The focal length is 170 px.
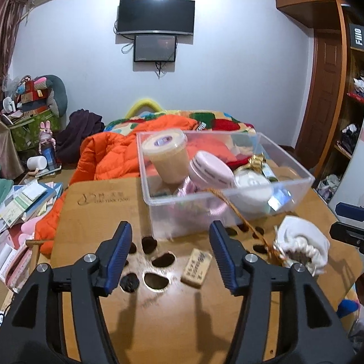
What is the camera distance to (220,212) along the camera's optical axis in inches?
7.71

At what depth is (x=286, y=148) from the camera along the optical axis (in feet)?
7.411

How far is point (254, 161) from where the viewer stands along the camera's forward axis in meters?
0.259

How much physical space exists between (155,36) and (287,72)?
1.645 meters

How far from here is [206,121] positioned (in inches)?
37.79

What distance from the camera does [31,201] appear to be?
1.589 ft

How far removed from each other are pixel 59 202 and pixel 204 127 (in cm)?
49.8

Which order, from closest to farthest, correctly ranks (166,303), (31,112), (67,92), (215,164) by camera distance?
1. (166,303)
2. (215,164)
3. (31,112)
4. (67,92)

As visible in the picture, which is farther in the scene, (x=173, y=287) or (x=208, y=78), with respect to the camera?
(x=208, y=78)

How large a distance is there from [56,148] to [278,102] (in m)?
2.391

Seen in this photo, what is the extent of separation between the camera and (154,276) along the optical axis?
0.165 meters

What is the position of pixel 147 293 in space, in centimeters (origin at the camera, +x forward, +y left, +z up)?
(14.8, 3.4, -11.5)

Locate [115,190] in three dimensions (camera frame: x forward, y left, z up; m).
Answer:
(0.262, 0.107, -0.013)

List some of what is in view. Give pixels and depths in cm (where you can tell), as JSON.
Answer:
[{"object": "pink jar", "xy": [212, 171], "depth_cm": 20.3}, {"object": "beige tub", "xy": [168, 159], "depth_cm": 23.1}, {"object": "clear plastic box", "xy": [197, 218]}, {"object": "white jar", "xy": [251, 186], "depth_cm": 18.3}]

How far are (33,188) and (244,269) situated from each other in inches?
32.02

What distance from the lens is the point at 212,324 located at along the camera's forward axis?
0.126 m

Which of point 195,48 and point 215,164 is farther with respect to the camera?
point 195,48

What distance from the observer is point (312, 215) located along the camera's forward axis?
262 millimetres
